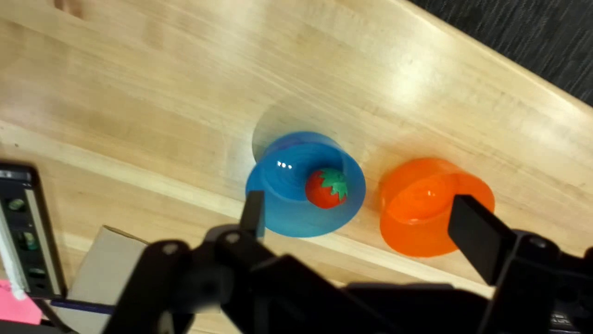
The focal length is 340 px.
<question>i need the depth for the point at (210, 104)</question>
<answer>approx. 32.8 cm</answer>
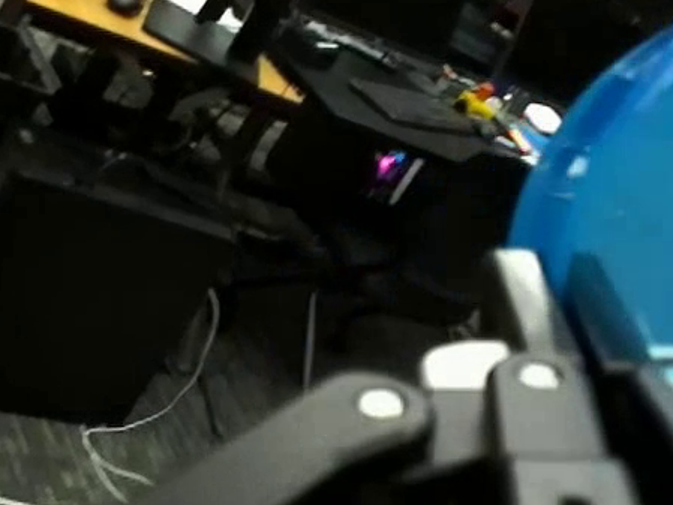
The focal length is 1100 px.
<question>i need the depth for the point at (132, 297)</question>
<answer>approx. 204.2 cm</answer>
